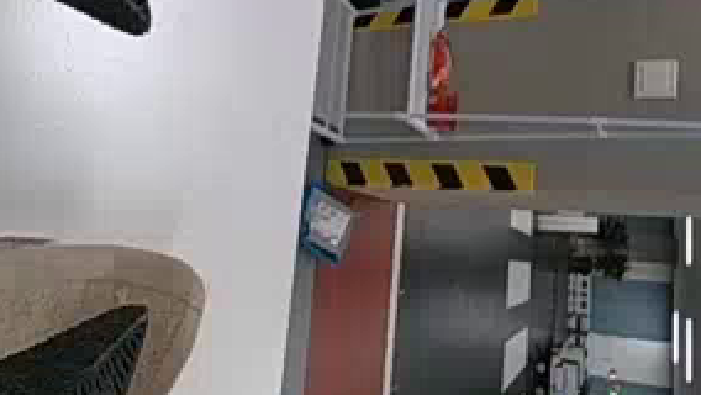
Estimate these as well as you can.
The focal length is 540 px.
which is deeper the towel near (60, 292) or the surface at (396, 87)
the surface at (396, 87)

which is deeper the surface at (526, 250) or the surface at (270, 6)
the surface at (526, 250)

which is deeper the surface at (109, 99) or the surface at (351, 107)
the surface at (351, 107)

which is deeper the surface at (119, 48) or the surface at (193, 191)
the surface at (193, 191)

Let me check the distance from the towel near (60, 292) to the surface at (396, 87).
1.896 meters

